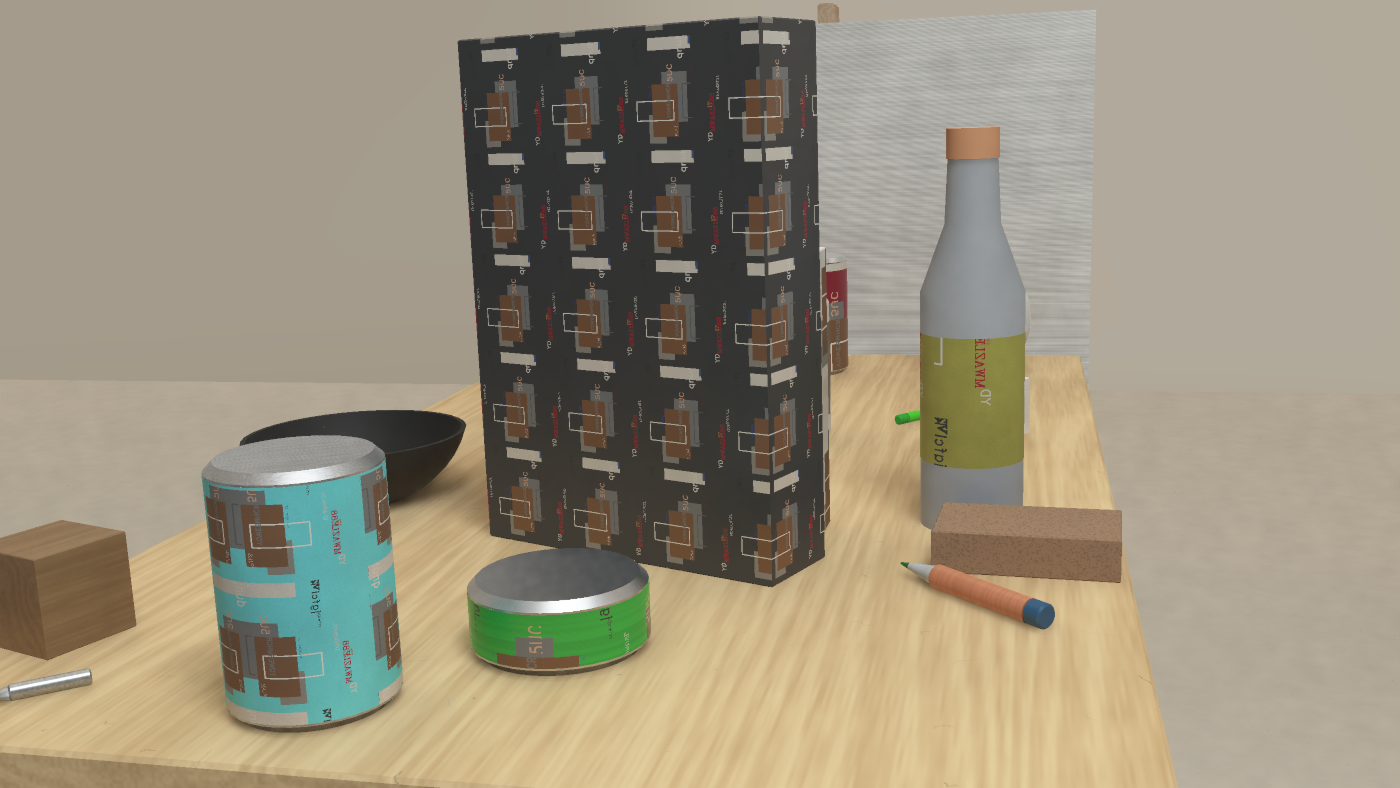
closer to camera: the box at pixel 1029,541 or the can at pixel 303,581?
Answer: the can
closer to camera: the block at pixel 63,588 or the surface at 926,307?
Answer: the block at pixel 63,588
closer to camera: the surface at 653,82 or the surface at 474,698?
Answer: the surface at 474,698
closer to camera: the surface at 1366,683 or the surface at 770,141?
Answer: the surface at 770,141
